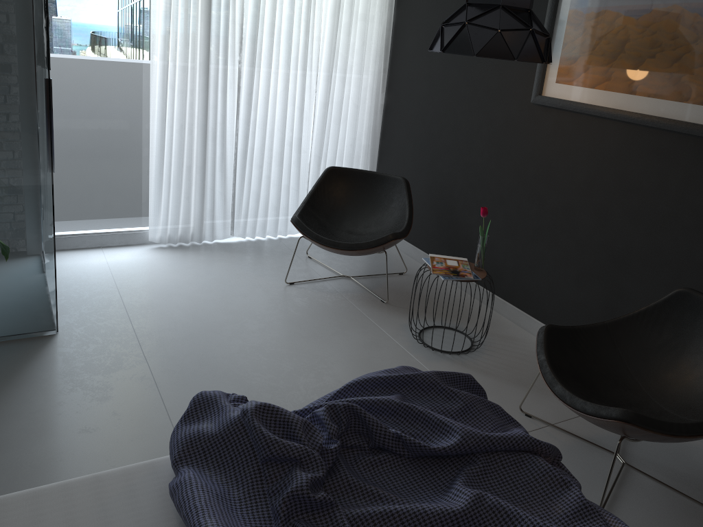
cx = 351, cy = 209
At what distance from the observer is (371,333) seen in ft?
11.3

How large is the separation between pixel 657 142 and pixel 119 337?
9.26ft

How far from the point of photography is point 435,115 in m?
4.36

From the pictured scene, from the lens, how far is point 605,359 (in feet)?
8.80

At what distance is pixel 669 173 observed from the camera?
2829mm

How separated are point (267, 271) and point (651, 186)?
2425 millimetres

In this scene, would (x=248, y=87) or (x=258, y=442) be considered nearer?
(x=258, y=442)

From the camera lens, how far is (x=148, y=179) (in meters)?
4.33

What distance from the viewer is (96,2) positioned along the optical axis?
12.6ft

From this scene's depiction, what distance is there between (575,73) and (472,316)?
1.56 metres

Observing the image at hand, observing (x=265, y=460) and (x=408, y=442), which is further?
(x=408, y=442)

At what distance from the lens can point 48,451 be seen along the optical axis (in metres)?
2.26

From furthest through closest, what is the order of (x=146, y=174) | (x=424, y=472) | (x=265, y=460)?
(x=146, y=174) → (x=424, y=472) → (x=265, y=460)

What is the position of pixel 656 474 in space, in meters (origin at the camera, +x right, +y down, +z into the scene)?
(1.26, 1.09, 2.50)

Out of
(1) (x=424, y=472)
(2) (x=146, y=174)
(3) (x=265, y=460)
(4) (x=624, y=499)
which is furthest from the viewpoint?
(2) (x=146, y=174)

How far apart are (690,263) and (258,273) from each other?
2.55 m

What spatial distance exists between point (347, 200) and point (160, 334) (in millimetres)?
1672

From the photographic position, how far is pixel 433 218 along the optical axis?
444 centimetres

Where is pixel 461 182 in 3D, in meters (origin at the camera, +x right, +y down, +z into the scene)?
(0.75, -0.18, 4.15)

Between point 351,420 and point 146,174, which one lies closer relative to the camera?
point 351,420

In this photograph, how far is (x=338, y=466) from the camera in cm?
155

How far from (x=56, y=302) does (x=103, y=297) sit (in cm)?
48

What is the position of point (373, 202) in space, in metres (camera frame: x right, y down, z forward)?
(0.16, -0.05, 4.31)
